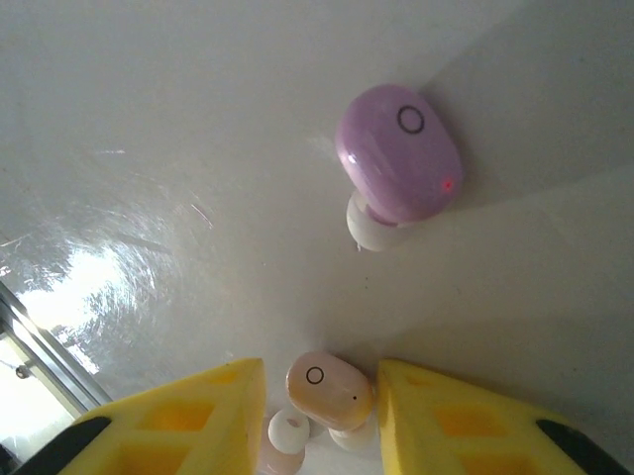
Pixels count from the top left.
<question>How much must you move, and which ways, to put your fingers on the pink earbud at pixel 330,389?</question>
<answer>Right: 0.002m; down: 0.000m; back: 0.004m.</answer>
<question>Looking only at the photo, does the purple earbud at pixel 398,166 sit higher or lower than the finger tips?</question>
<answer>Higher.</answer>
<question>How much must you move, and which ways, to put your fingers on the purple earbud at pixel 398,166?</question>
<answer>Right: 0.011m; up: 0.056m; back: 0.014m.</answer>
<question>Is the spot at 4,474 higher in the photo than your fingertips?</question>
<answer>No.</answer>
